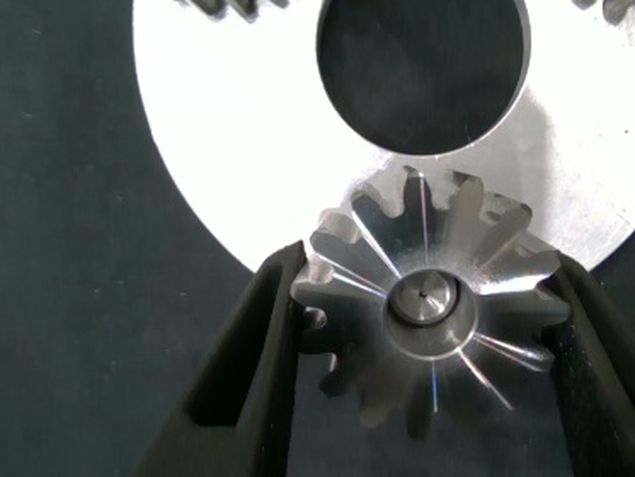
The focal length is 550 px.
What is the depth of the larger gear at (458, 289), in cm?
10.0
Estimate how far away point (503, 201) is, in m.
0.106
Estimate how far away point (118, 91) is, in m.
0.141
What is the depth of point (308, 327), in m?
0.101
